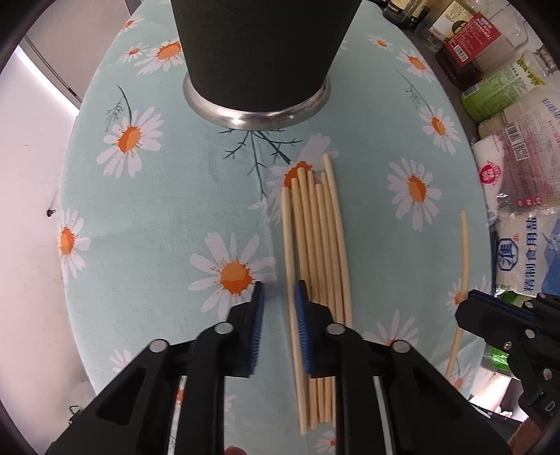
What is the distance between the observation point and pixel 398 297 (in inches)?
5.56

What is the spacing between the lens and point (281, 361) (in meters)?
0.126

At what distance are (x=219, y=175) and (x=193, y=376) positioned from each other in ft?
0.373

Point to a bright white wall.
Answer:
(32, 182)

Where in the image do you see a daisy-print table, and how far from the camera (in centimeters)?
[147, 217], 12.2 centimeters

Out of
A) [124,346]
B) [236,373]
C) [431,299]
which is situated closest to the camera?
[236,373]

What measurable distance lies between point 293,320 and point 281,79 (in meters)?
0.145

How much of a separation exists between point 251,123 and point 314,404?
0.209 m

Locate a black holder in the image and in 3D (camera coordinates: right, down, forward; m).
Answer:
(259,60), at (-0.011, -0.087, 0.082)

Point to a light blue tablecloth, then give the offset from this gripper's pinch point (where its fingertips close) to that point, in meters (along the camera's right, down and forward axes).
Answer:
[168,196], offset (-0.073, -0.059, -0.005)

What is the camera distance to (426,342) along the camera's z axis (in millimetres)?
143

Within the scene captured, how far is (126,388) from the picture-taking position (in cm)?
4.3

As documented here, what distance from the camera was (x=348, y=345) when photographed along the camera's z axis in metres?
0.069

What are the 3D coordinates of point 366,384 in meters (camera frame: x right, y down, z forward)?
(0.025, 0.045, 0.050)

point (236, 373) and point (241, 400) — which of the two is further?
point (241, 400)

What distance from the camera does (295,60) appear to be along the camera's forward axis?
0.086 meters

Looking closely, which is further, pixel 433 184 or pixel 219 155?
pixel 433 184

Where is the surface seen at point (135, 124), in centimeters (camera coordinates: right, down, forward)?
(-11.4, -8.6, 12.4)

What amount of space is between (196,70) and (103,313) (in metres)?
0.177

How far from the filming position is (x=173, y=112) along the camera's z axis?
0.424 ft

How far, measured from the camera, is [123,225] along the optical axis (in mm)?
119
